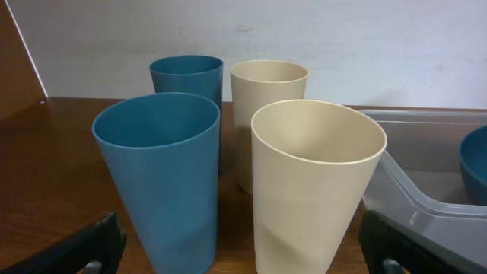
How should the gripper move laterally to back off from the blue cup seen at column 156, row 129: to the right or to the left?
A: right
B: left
A
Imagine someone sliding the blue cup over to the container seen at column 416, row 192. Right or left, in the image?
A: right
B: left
A
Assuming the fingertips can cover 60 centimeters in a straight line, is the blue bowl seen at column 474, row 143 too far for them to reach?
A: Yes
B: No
B
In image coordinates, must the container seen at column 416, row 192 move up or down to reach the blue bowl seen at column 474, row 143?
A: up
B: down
A
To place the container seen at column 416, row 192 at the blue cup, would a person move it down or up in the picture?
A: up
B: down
A
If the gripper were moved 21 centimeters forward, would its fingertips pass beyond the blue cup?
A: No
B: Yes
B
